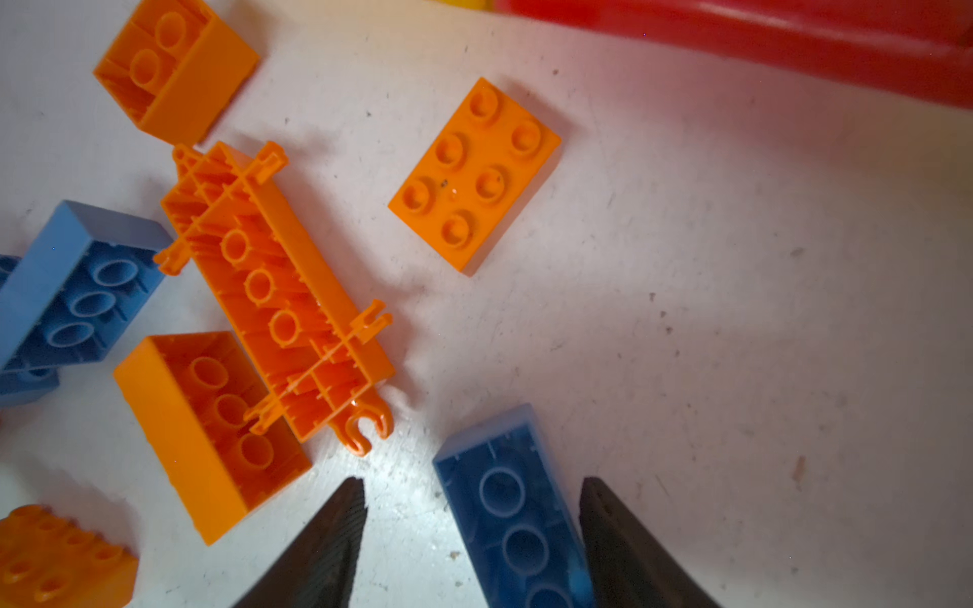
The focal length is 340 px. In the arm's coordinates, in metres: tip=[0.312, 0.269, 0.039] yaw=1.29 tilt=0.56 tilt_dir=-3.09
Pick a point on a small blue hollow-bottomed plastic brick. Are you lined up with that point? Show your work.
Small blue hollow-bottomed plastic brick: at (491, 463)
Spot straight below the gripper: (470, 481)
Offset right in the picture ~ 0.007 m
Offset up in the picture ~ 0.005 m
Picture right, in the arm's axes = (cos(yaw), sin(yaw)) = (cos(1.29), sin(1.29)) = (0.277, 0.961)
Picture up, in the arm's axes = (-sin(yaw), cos(yaw)) = (-0.961, 0.277)
Move = offset right * picture right + offset up * picture up = 0.007 * (0.277, 0.961) + 0.005 * (-0.961, 0.277) = (-0.003, 0.008) m
Goal = tip + move = (0.312, 0.269) + (-0.003, 0.008) = (0.309, 0.277) m
Distance to move = sqrt((-0.003)**2 + 0.008**2) = 0.009 m
Lined up (within 0.02 m)? 0.009 < 0.02, so yes
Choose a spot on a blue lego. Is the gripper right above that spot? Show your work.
Blue lego: at (86, 277)
Spot straight below the gripper: (470, 481)
Offset right in the picture ~ -0.149 m
Offset up in the picture ~ 0.062 m
Picture right, in the arm's axes = (cos(yaw), sin(yaw)) = (cos(1.29), sin(1.29)) = (0.277, 0.961)
Picture up, in the arm's axes = (-sin(yaw), cos(yaw)) = (-0.961, 0.277)
Move = offset right * picture right + offset up * picture up = -0.149 * (0.277, 0.961) + 0.062 * (-0.961, 0.277) = (-0.101, -0.126) m
Goal = tip + move = (0.312, 0.269) + (-0.101, -0.126) = (0.211, 0.143) m
Distance to move = sqrt((-0.101)**2 + (-0.126)**2) = 0.161 m
Lined up (within 0.02 m)? 0.161 >= 0.02, so no
